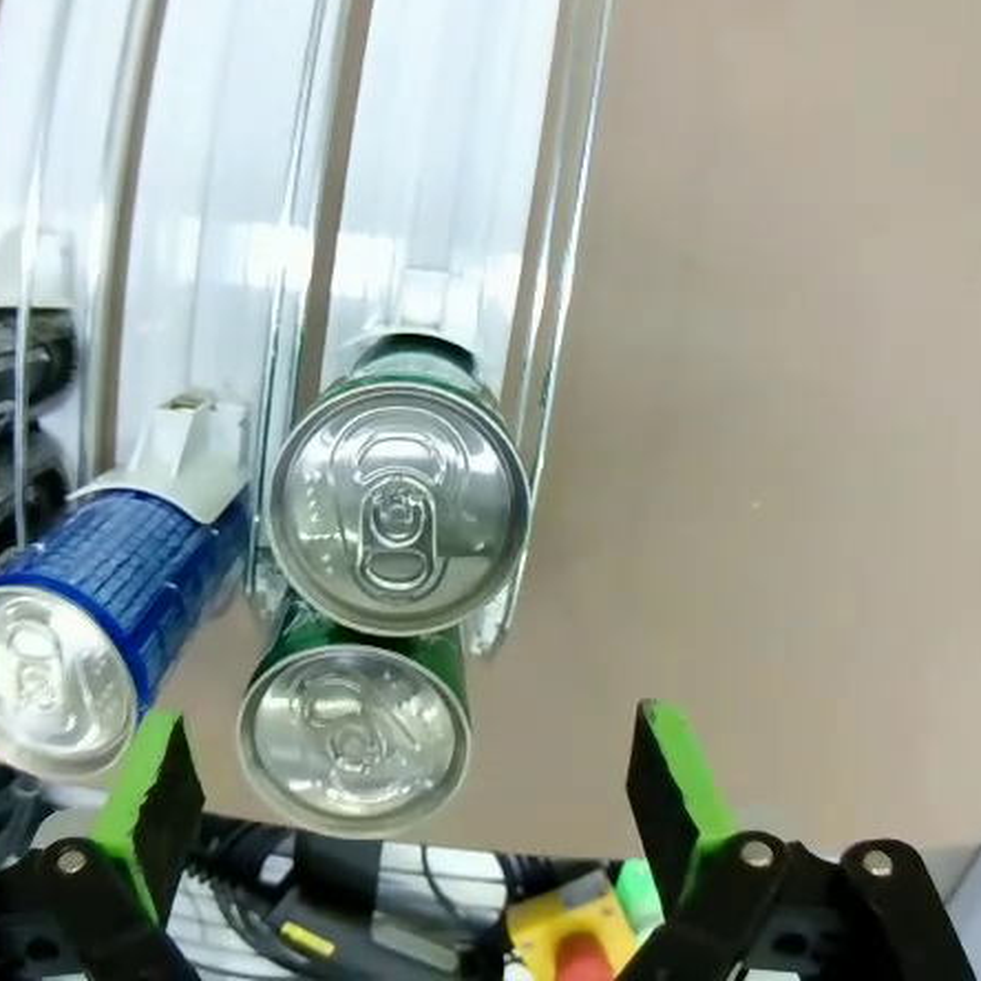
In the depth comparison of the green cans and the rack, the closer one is the green cans.
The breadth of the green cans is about 5.1cm.
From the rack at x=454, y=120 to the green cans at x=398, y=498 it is 16.5cm.
